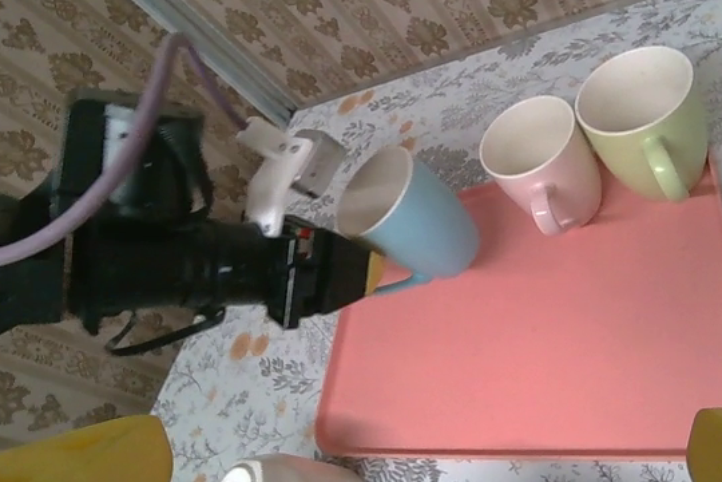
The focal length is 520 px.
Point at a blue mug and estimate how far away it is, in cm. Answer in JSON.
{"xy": [399, 210], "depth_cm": 37.9}
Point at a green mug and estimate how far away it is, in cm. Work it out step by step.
Location: (639, 107)
Edge pixels: (625, 53), (662, 199)
Size in the image = sqrt((662 - 625)**2 + (199 - 53)**2) = 151 px
Real size ~ 11.6 cm
Depth = focal length * real size / size in the image = 520 * 11.6 / 151 = 39.9 cm
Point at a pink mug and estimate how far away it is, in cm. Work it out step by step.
Location: (535, 151)
Edge pixels: (513, 106), (570, 227)
Size in the image = sqrt((570 - 513)**2 + (227 - 106)**2) = 134 px
Real size ~ 11.1 cm
Depth = focal length * real size / size in the image = 520 * 11.1 / 134 = 43.1 cm
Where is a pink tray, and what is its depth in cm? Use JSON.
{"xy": [580, 344], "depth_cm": 40.4}
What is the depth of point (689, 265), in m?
0.39
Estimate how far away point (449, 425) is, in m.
0.43
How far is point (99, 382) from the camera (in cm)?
73.3
